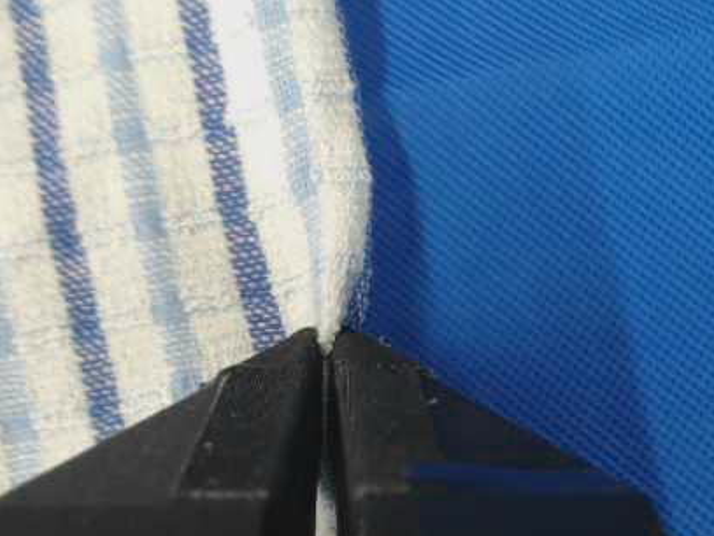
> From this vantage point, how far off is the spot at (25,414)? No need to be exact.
~0.18 m.
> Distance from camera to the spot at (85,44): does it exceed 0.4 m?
No.
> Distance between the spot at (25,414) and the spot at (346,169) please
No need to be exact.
~0.06 m.
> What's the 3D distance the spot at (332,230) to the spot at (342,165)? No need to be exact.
~0.01 m.
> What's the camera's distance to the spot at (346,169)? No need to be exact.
~0.17 m.
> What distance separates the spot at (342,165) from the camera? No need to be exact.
~0.18 m.
